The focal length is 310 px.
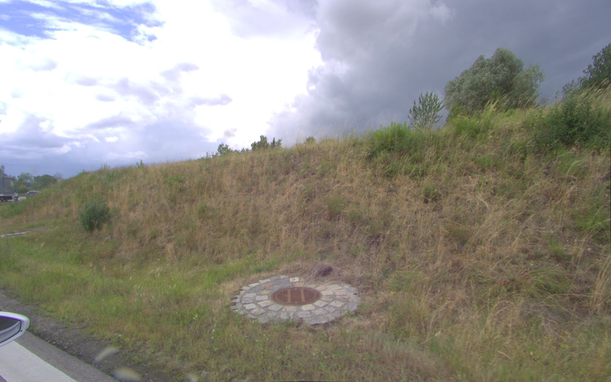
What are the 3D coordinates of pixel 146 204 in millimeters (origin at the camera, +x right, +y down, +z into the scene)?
(-6468, 311, 12696)

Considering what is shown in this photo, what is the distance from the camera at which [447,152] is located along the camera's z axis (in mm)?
8257

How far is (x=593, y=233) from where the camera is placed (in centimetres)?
504

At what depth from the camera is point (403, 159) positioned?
28.8 feet

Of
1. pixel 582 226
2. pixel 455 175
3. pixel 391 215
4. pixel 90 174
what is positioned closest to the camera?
pixel 582 226

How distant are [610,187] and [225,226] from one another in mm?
8429

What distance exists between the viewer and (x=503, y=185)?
6.53 metres

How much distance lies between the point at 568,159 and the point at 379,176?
3941 mm

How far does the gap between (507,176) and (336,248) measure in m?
4.01

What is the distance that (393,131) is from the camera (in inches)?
372

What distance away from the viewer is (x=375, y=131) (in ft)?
33.7

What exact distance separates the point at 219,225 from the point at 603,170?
8745 mm

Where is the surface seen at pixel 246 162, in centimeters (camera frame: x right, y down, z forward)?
(-228, -125, 1198)

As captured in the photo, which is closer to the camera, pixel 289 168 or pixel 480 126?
pixel 480 126

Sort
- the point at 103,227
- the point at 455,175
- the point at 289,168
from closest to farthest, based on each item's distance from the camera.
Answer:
1. the point at 455,175
2. the point at 289,168
3. the point at 103,227

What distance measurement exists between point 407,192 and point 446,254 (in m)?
2.18

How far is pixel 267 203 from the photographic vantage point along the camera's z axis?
30.1 feet

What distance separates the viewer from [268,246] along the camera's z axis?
7.29 meters

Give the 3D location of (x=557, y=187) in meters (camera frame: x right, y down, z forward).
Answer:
(4.72, -0.17, 5.87)

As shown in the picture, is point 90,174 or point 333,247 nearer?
point 333,247

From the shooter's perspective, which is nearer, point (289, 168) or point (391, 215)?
point (391, 215)

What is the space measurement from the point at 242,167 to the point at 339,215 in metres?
5.64

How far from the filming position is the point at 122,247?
986cm
